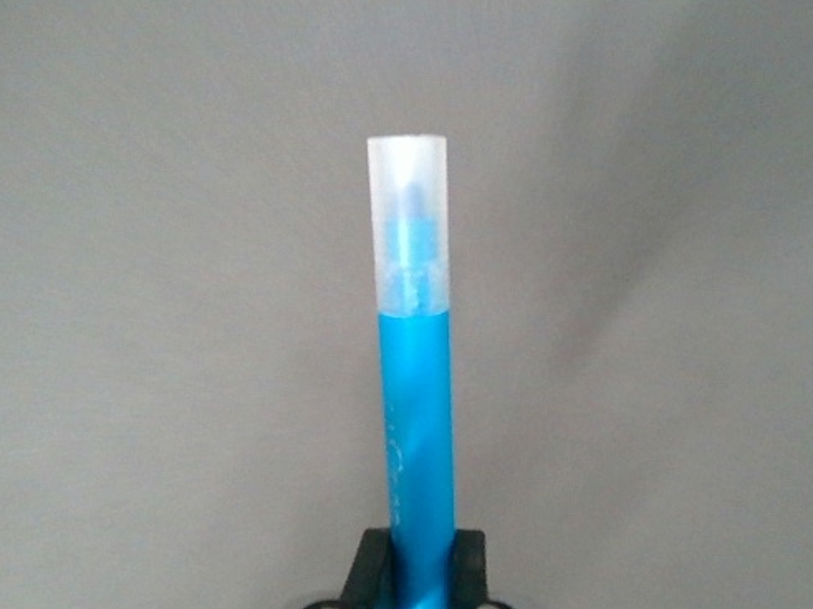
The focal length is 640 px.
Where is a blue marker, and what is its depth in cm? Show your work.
Pixel: (413, 399)
Endpoints: (385, 417), (452, 415)
Apparent size = √((452 - 385)² + (417 - 415)²) = 67 px
True size ≈ 1.5 cm
Distance from the camera = focal length × true size / apparent size = 640 × 1.5 / 67 = 14.3 cm
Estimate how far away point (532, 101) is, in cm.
24.7
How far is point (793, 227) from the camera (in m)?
0.272
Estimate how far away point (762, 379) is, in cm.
29.3
